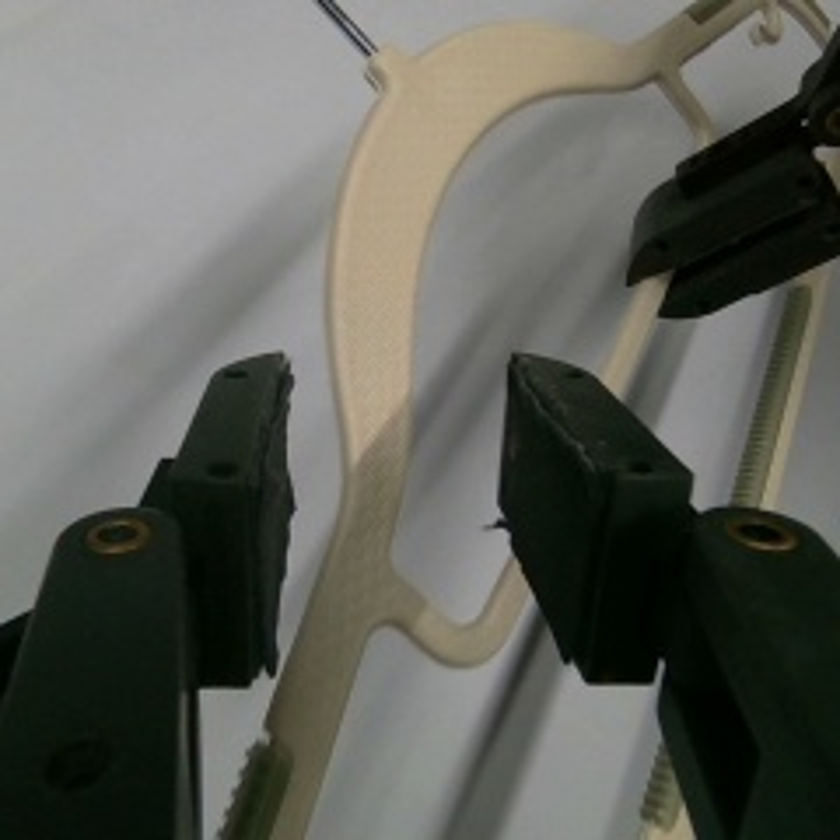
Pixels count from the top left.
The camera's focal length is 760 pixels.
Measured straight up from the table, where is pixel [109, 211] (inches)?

Roughly 0.0 inches.

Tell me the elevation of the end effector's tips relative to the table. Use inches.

Roughly 3.3 inches.

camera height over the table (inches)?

Roughly 7.1 inches.

